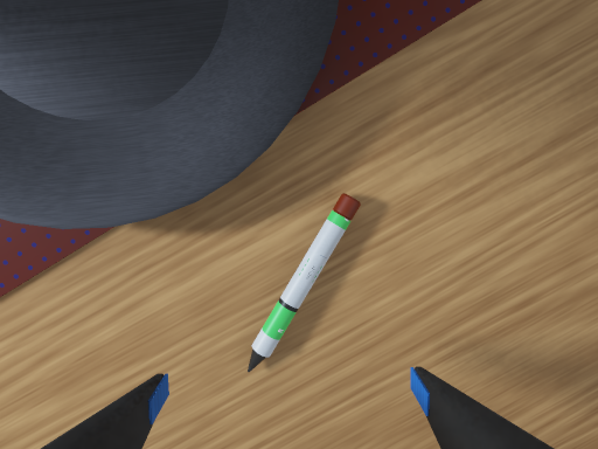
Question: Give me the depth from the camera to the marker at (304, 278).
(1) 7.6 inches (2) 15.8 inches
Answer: 1

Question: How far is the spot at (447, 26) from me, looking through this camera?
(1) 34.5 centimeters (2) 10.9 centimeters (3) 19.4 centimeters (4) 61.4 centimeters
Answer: 3

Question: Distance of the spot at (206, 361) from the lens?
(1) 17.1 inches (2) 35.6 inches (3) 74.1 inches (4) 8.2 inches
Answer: 4

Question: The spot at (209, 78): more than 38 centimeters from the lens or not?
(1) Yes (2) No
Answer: 2

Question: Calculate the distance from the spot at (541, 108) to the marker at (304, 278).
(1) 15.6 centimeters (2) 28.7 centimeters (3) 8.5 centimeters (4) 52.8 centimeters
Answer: 1

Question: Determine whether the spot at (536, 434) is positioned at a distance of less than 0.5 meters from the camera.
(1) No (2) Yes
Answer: 2

